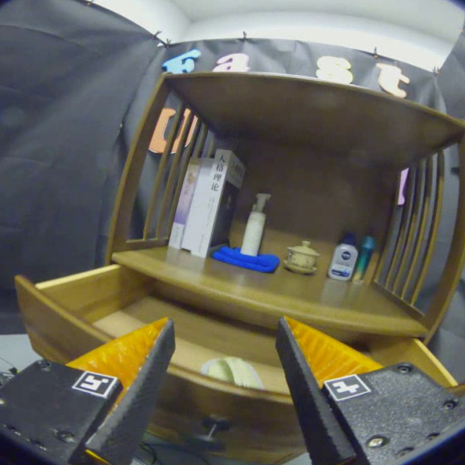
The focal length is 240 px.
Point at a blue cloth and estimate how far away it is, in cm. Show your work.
Position in the image: (261, 262)
Opposite edges: (214, 252), (277, 265)
Size in the image = sqrt((277 - 214)^2 + (265 - 252)^2) = 64 px
True size ≈ 14.5 cm
Depth = focal length * true size / size in the image = 240 * 14.5 / 64 = 54.4 cm
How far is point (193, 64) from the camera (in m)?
1.140
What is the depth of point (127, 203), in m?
0.377
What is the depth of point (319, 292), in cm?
42.0
